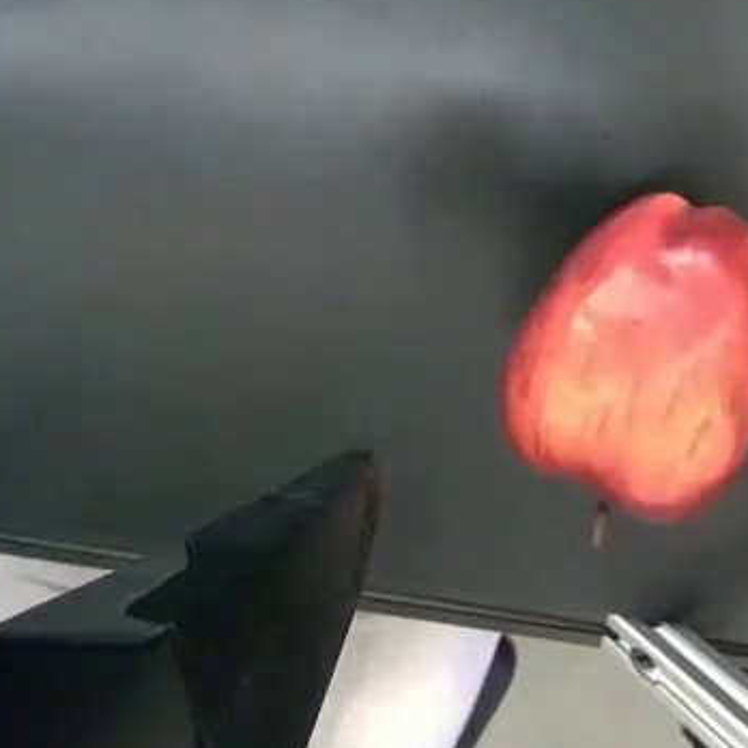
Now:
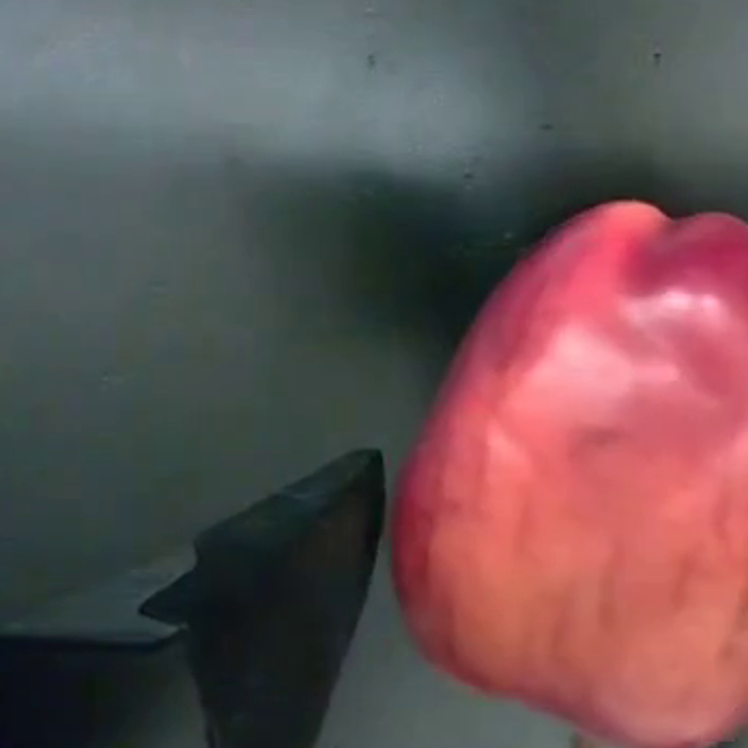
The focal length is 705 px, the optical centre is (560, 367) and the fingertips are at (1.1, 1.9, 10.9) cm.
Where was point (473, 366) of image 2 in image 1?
[566, 279]
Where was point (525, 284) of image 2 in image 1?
[600, 237]
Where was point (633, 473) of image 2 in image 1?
[652, 344]
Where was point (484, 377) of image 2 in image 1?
[572, 286]
